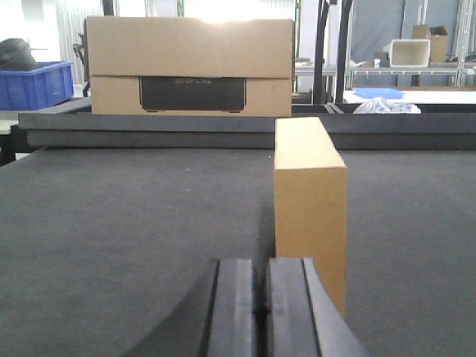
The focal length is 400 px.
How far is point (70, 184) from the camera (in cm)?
71.2
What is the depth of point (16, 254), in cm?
47.5
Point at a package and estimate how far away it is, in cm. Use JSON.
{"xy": [310, 169], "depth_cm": 29.5}
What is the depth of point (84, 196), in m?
0.65
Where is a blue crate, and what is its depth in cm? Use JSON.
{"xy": [44, 87], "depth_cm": 166.3}
